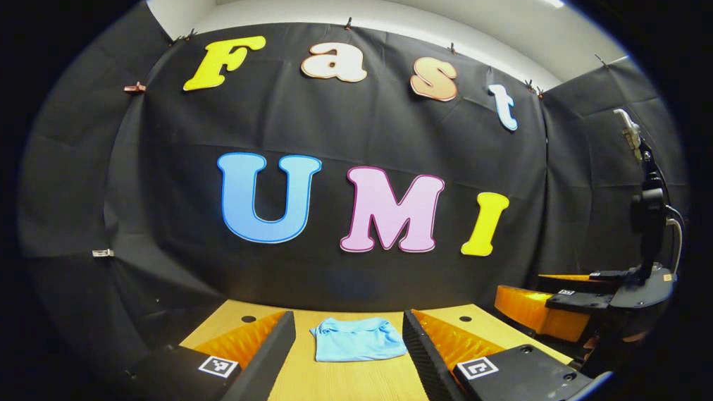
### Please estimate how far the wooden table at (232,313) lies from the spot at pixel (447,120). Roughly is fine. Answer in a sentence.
Measured in 3D, the distance from the wooden table at (232,313) to the spot at pixel (447,120) is 117 cm.

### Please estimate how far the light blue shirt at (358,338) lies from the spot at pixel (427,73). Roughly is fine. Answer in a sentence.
Measured in 3D, the distance from the light blue shirt at (358,338) to the spot at pixel (427,73) is 116 cm.

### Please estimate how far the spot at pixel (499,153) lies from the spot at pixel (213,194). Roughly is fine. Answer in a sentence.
Measured in 3D, the distance from the spot at pixel (499,153) to the spot at pixel (213,194) is 112 cm.

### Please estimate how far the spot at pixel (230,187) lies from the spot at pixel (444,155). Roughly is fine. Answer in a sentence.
Measured in 3D, the distance from the spot at pixel (230,187) to the spot at pixel (444,155) is 75 cm.

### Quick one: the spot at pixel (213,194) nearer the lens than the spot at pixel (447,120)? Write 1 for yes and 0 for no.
1

